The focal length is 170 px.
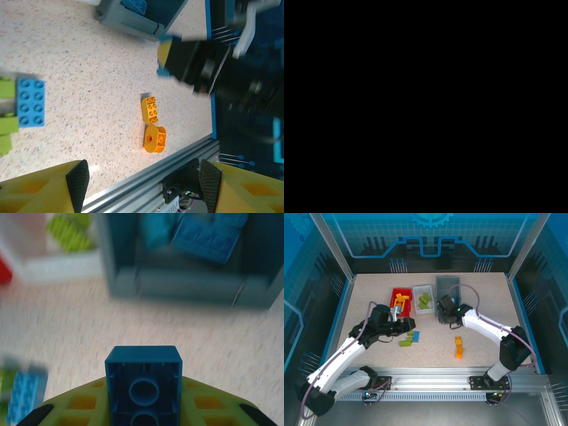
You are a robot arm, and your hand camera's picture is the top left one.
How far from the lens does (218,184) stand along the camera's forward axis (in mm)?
74

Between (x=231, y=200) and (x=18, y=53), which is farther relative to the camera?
(x=18, y=53)

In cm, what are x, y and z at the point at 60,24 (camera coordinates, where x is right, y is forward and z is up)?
(-13.0, 27.4, 13.2)

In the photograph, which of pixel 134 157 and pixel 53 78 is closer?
pixel 53 78

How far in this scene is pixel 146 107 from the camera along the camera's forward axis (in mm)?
396

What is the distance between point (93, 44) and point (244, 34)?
0.24m

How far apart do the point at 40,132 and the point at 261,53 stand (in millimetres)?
733

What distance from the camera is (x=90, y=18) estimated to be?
12.32 inches

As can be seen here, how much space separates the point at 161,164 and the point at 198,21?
0.53 metres

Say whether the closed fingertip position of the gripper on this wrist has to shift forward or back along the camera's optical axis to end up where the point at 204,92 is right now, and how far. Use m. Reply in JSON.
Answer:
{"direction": "forward", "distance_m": 0.115}

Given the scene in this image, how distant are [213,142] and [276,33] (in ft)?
1.50

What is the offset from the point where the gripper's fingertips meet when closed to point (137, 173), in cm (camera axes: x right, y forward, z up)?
(-1.2, 30.0, -12.0)

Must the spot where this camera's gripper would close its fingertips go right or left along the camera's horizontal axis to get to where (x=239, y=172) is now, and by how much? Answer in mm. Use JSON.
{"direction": "right", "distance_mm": 41}

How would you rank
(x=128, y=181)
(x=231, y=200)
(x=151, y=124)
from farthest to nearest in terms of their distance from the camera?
1. (x=151, y=124)
2. (x=128, y=181)
3. (x=231, y=200)

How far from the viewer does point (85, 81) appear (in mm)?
304

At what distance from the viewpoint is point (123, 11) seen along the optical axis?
11.42 inches

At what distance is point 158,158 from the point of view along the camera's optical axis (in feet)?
1.48

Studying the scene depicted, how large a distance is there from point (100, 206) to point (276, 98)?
0.33 meters

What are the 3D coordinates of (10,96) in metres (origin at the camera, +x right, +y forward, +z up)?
(-0.155, 0.202, 0.011)

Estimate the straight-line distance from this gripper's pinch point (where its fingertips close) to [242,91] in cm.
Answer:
16.0

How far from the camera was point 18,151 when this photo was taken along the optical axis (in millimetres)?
231

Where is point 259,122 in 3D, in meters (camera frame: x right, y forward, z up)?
(0.444, 0.644, -0.060)

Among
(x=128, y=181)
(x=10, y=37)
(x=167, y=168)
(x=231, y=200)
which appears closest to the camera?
(x=231, y=200)

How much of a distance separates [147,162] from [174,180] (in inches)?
4.97

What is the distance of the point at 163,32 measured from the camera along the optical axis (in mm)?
377

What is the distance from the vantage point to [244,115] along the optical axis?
678 millimetres

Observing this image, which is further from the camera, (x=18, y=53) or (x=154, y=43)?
(x=154, y=43)
